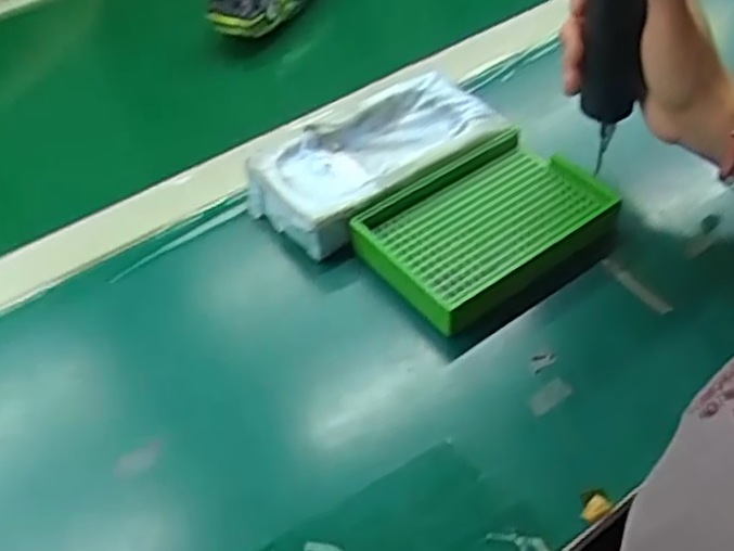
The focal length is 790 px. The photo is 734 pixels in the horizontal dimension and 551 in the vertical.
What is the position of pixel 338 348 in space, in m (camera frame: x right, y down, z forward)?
(-0.024, 0.062, 0.661)

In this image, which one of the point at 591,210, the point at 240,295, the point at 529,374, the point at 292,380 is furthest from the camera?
the point at 292,380

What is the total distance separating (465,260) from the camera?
0.449 m

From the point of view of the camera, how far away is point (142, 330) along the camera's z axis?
1.730ft

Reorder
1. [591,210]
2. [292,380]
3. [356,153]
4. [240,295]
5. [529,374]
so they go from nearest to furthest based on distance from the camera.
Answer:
1. [529,374]
2. [591,210]
3. [356,153]
4. [240,295]
5. [292,380]

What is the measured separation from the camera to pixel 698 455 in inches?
9.88

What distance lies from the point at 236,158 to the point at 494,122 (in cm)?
17.6

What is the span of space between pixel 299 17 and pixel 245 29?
7.8 centimetres

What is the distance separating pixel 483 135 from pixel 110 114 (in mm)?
733

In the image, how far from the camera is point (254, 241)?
0.526 metres

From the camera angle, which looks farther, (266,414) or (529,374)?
(266,414)

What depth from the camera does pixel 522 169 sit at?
1.636 feet

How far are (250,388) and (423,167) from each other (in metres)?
0.255

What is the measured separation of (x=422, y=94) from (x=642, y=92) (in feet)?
0.459

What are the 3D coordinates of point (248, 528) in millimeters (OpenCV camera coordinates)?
(-107, 230, 713)

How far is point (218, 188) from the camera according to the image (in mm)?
533

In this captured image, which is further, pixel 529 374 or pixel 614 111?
pixel 614 111

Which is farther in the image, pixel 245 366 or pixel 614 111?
pixel 245 366

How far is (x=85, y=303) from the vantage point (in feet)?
1.563

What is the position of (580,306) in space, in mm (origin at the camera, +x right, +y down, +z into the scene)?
(119, 17, 438)

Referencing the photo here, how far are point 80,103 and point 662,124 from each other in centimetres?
78.2

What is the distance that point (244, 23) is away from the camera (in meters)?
0.593

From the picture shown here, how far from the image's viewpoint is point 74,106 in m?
1.002
